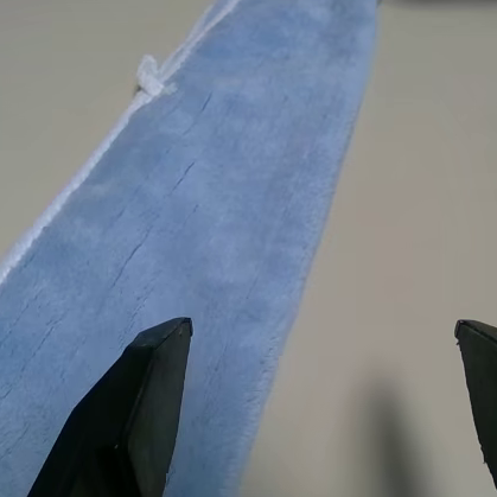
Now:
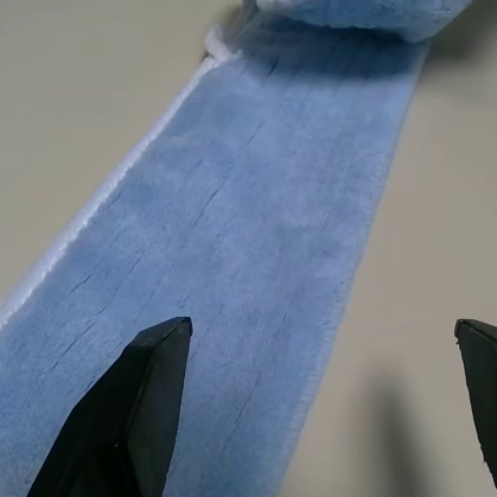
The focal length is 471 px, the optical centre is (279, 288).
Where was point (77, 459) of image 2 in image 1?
on the gripper
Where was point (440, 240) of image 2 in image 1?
[389, 279]
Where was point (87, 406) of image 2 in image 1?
on the gripper
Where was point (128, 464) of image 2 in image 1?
on the gripper
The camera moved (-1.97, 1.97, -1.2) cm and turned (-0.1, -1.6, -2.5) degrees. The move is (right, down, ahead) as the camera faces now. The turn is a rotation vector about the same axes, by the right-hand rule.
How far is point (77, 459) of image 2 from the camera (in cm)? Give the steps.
Match in image 1: it moves with the camera, so can't triangulate
Depth by eye ≈ 7.0 cm
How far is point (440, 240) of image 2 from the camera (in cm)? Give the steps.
Match in image 1: (389, 279)
Lens distortion: small
Without the rotation = (389, 279) rotated by (0.1, 1.6, 2.5) degrees = (403, 283)
Shift in y = 283 - 240 = 43 px
Pixels from centre = 283 - 288 = -5 px
Depth = (focal length · move down - pixels from centre · move ahead) / shift = (471 · 1.97 - (-5) · (-1.2)) / 43 = (927.87 - 6) / 43 = 921.87 / 43 = 21.4 cm
